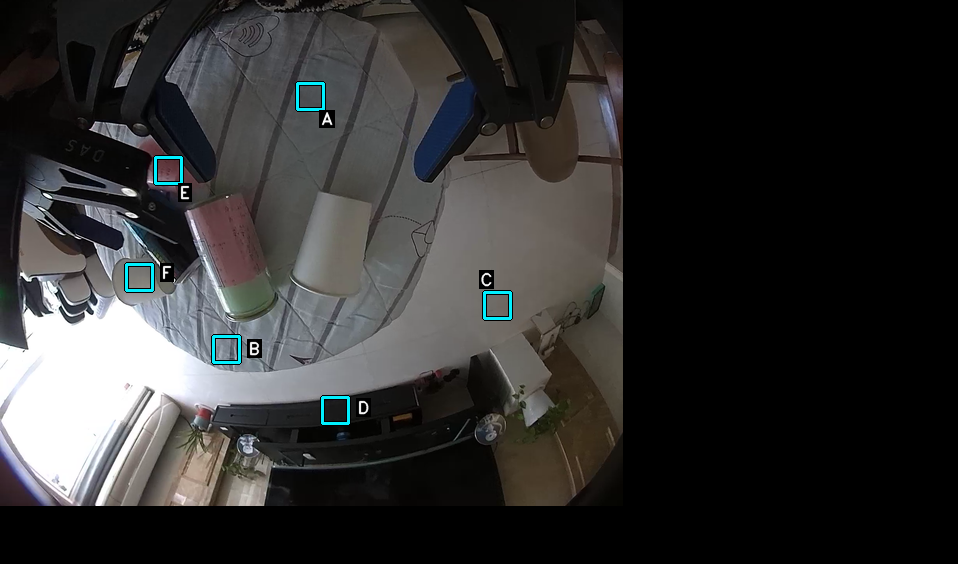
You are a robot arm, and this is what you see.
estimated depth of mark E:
8 inches
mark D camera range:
52 inches
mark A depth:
8 inches
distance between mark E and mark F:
7 inches
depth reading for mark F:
10 inches
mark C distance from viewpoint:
43 inches
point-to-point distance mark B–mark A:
15 inches
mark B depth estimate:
14 inches
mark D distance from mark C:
47 inches
